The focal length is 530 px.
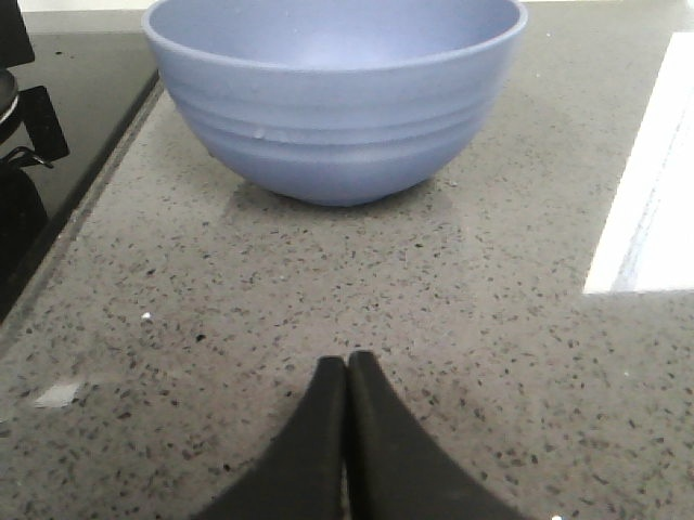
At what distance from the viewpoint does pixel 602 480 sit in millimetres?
134

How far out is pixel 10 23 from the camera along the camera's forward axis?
31.6 centimetres

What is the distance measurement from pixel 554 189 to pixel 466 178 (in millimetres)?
39

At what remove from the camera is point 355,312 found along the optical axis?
0.18m

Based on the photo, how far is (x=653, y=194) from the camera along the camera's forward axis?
0.789 ft

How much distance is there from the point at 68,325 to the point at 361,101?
120mm

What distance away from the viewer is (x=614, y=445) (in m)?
0.14

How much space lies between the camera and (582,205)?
23.3 centimetres

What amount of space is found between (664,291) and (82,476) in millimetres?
190

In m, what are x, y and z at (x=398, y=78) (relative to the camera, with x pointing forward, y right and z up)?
(0.164, 0.015, 0.053)

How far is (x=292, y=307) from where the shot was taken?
7.17 inches

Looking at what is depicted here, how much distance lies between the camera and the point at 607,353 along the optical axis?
0.17 metres

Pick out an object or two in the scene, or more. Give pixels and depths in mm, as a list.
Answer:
- speckled grey counter [326, 281]: 193 mm
- light-blue bowl [335, 98]: 168 mm

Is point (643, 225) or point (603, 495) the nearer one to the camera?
point (603, 495)

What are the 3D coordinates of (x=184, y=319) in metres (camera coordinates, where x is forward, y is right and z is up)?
(0.178, -0.055, -0.024)

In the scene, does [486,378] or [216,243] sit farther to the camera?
[216,243]

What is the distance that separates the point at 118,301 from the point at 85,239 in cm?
4.4

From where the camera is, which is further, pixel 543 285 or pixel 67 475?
pixel 543 285
